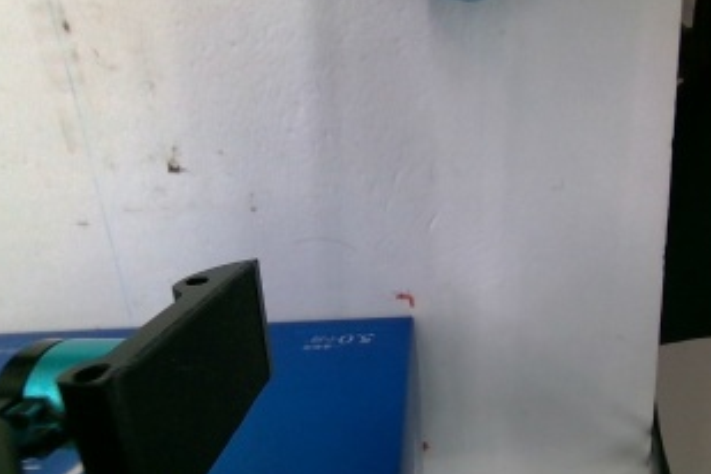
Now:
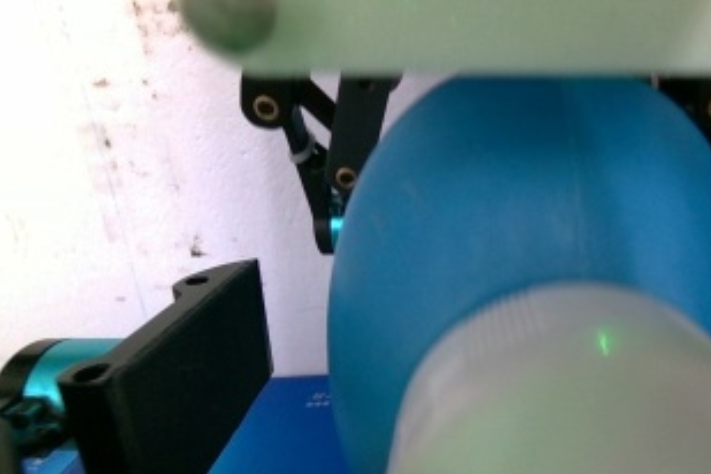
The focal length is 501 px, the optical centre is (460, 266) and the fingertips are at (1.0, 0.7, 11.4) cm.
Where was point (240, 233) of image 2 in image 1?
[227, 145]
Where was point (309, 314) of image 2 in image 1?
[308, 246]
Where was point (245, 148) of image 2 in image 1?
[235, 38]
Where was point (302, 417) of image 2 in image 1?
[300, 361]
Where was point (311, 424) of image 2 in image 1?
[311, 370]
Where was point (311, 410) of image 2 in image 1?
[310, 353]
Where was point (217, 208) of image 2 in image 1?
[200, 113]
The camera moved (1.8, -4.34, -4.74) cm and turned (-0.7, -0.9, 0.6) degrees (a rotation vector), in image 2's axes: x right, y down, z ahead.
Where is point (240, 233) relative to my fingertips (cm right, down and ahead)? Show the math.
Same point in image 1: (227, 145)
Lens distortion: small
With the camera's turn undone = (227, 145) rotated by (0.7, 0.9, -0.6) degrees = (235, 142)
Shift in y = 142 - 233 = -91 px
Pixels from centre = 142 - 266 = -124 px
Depth = (focal length · move down - pixels from centre · move ahead) / shift = (501 · (-4.34) - (-124) · (-4.74)) / (-91) = (-2174.34 - 587.76) / (-91) = -2762.1 / (-91) = 30.4 cm
Right of the camera = (x - centre x) · depth / focal length = (240 - 460) · 30.4 / 501 = -13.3 cm
Down from the camera = (y - centre y) · depth / focal length = (233 - 266) · 30.4 / 501 = -2.0 cm
From the fingertips = (right, down, depth) - fingertips = (-13.3, -2.0, 30.4) - (1.0, 0.7, 11.4) = (-14.3, -2.7, 19.0) cm
Would the fingertips close on that exact spot? no
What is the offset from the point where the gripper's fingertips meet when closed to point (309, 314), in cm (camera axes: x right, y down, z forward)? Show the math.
Same point in image 1: (308, 246)
Lens distortion: small
With the camera's turn undone = (308, 246) rotated by (0.7, 0.9, -0.6) degrees = (316, 242)
Shift in y = 242 - 314 = -72 px
Pixels from centre = 242 - 266 = -24 px
Depth = (focal length · move down - pixels from centre · move ahead) / shift = (501 · (-4.34) - (-24) · (-4.74)) / (-72) = (-2174.34 - 113.76) / (-72) = -2288.1 / (-72) = 31.8 cm
Right of the camera = (x - centre x) · depth / focal length = (309 - 460) · 31.8 / 501 = -9.6 cm
Down from the camera = (y - centre y) · depth / focal length = (314 - 266) · 31.8 / 501 = 3.0 cm
From the fingertips = (right, down, depth) - fingertips = (-9.6, 3.0, 31.8) - (1.0, 0.7, 11.4) = (-10.6, 2.3, 20.4) cm
Would the fingertips close on that exact spot? no
